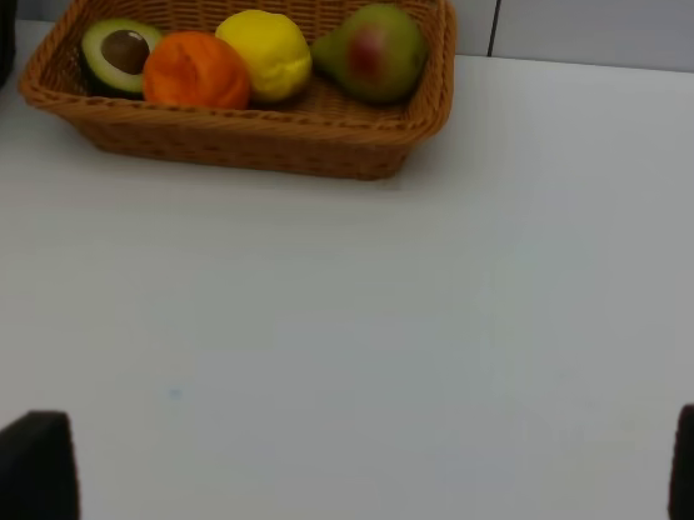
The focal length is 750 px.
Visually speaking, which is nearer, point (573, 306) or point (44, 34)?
point (573, 306)

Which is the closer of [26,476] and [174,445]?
[26,476]

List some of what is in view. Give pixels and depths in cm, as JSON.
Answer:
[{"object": "light basket", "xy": [244, 138], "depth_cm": 49.4}]

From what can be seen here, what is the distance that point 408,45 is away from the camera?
543mm

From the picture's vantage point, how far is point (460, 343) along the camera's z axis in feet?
1.421

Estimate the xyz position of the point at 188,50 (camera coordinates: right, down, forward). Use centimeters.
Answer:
(-10.8, -14.2, 51.4)

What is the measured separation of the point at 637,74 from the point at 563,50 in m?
0.064

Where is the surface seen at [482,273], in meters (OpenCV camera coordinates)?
(0.085, 0.008, 0.473)

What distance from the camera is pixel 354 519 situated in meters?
0.359

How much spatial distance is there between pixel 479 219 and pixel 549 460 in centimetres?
18.0

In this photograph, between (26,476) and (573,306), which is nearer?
(26,476)

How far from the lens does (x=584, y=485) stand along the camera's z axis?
373 millimetres

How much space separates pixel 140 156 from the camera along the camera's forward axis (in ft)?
1.789

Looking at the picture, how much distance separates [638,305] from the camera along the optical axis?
0.454 meters

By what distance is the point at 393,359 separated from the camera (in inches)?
16.74

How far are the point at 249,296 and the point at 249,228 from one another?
2.38 inches

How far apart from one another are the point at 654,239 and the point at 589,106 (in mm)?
151

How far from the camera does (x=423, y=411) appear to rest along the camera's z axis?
401mm
